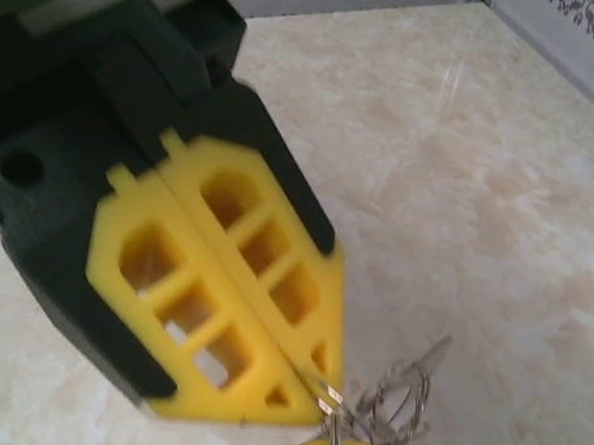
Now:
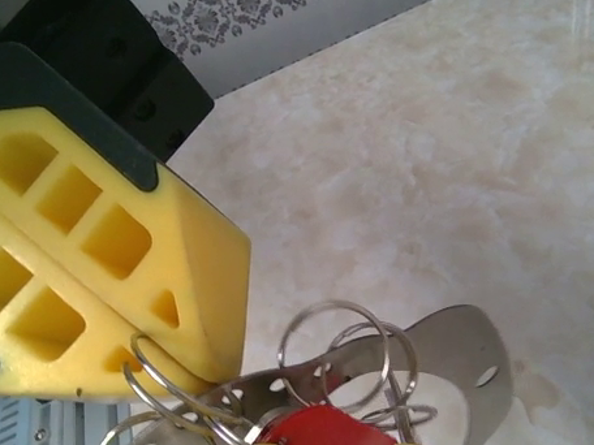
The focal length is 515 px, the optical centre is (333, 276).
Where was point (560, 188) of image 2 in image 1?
[419, 224]
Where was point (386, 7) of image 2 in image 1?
[287, 2]
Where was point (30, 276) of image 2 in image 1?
moved
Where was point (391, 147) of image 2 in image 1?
hidden
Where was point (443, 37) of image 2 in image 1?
[337, 51]
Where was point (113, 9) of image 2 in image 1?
moved
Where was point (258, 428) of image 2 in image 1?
moved
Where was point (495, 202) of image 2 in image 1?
[359, 223]
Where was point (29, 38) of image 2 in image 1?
moved
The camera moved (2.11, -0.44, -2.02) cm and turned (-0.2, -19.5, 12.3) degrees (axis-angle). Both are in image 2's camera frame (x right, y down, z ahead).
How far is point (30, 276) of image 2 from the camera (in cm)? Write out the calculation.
In image 1: it moved, so can't triangulate
Depth by eye ≈ 9.4 cm
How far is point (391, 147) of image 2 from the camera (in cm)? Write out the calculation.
In image 1: hidden, so can't triangulate
Depth by eye ≈ 51.0 cm
